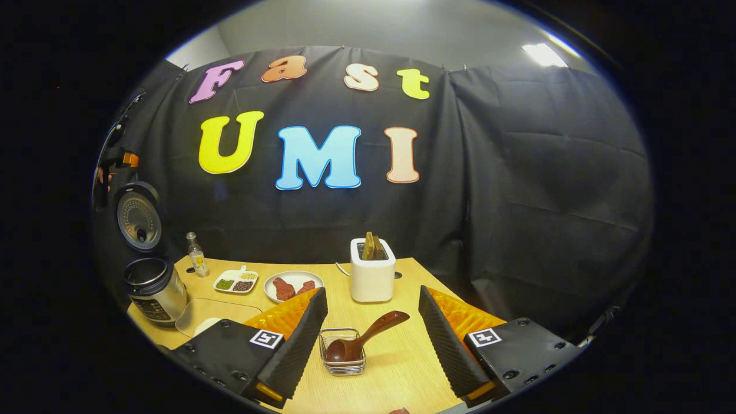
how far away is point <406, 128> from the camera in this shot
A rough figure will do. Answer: 0.86 m.
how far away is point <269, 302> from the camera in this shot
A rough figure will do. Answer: 0.45 m.
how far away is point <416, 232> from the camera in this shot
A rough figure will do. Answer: 0.94 m.
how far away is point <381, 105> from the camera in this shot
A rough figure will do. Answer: 0.82 m.
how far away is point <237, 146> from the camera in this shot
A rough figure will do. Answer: 0.64 m.
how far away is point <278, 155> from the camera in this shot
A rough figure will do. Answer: 0.73 m.
